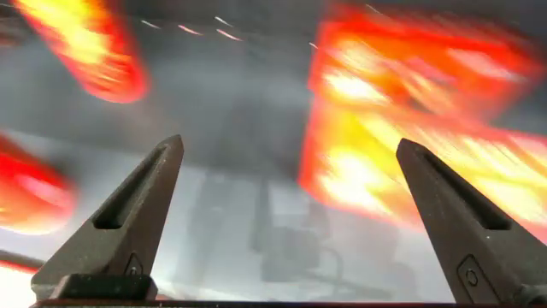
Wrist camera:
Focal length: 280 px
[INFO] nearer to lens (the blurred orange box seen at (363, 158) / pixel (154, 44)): the blurred orange box seen at (363, 158)
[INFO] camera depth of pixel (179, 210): 29.7 cm
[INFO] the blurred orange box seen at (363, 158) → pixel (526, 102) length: 30.1 cm
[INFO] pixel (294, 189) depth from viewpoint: 31.3 cm
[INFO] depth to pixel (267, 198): 30.7 cm
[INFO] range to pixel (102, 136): 35.4 cm
